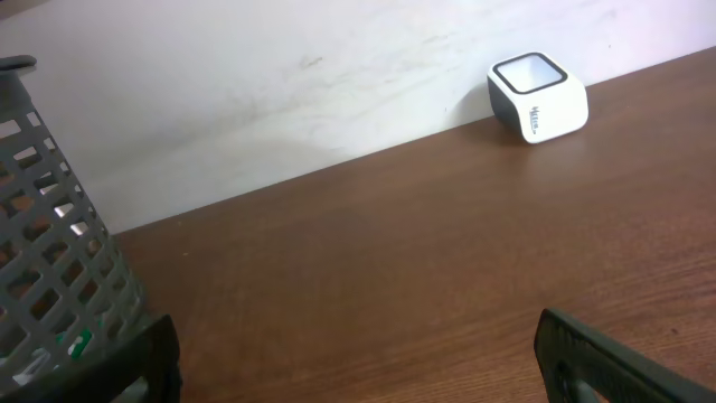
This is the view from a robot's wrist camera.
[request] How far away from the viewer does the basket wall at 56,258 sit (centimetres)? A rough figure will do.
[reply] 29 cm.
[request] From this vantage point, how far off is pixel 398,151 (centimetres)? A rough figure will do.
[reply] 60 cm.
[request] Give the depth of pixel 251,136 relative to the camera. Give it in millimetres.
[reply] 611 mm.
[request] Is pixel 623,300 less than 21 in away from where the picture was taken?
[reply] Yes.
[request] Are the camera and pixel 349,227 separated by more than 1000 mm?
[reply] No.
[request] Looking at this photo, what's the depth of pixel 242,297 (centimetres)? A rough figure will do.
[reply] 41 cm.
